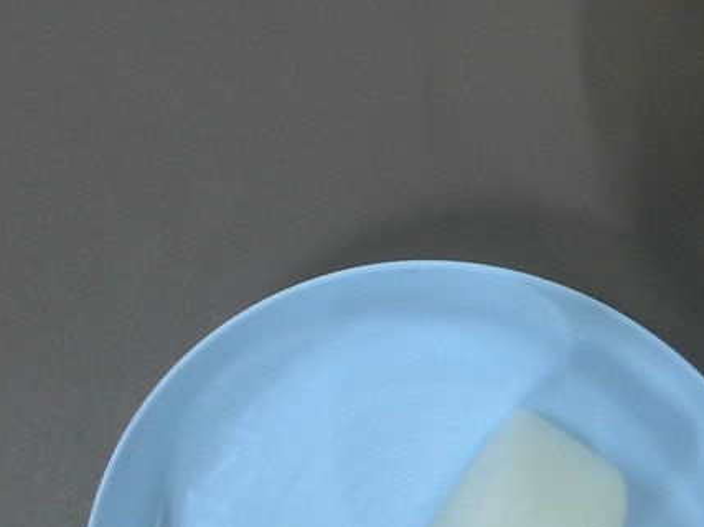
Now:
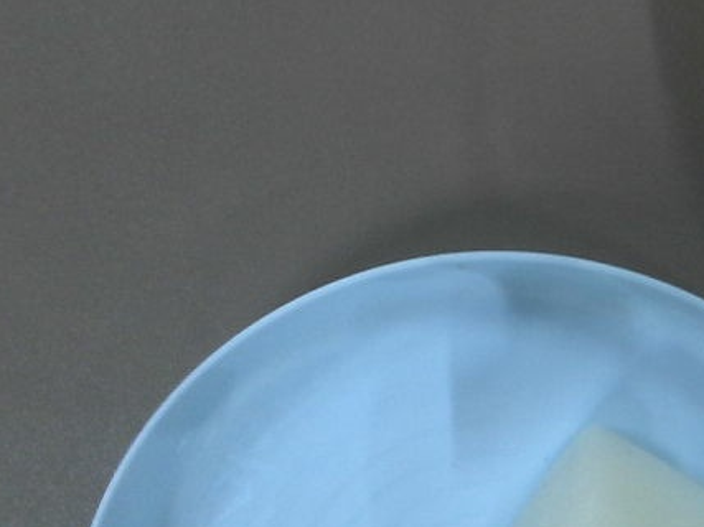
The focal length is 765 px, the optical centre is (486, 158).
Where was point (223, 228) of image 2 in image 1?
[220, 232]
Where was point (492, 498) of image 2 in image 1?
[438, 467]
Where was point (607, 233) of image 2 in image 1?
[542, 246]
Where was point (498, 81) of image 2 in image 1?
[454, 115]
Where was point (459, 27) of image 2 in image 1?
[422, 69]
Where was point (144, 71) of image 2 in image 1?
[158, 99]
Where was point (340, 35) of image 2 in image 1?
[322, 73]
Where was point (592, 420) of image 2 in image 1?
[524, 404]
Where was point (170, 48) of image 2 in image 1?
[180, 80]
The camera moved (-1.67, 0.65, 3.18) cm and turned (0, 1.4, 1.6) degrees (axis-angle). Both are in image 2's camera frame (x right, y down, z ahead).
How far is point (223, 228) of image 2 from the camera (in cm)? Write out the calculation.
Match in image 1: (220, 232)
Lens distortion: small
With the camera's turn undone = (220, 232) rotated by (0, -1.4, -1.6) degrees = (201, 240)
Parallax in x = 201 - 223 = -22 px
Pixels from centre = 201 - 486 = -285 px
Depth = (focal length * move right - pixels from centre * move ahead) / parallax = (765 * (-1.67) - (-285) * 3.18) / (-22) = (-1277.55 - (-906.3)) / (-22) = -371.25 / (-22) = 16.9 cm
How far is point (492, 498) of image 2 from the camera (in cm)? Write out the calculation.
Match in image 1: (438, 467)
Lens distortion: small
With the camera's turn undone = (438, 467) rotated by (0, -1.4, -1.6) degrees = (428, 469)
Parallax in x = 428 - 492 = -64 px
Pixels from centre = 428 - 486 = -58 px
Depth = (focal length * move right - pixels from centre * move ahead) / parallax = (765 * (-1.67) - (-58) * 3.18) / (-64) = (-1277.55 - (-184.44)) / (-64) = -1093.11 / (-64) = 17.1 cm
